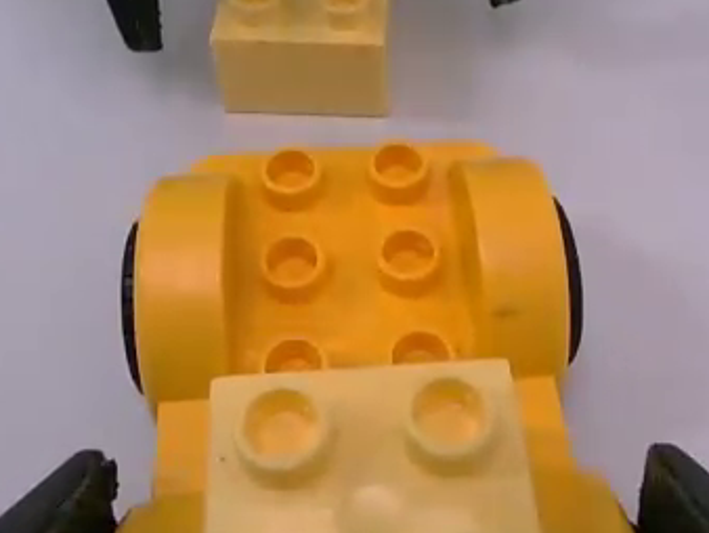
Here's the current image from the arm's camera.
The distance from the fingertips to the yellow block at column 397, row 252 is 36 millimeters.
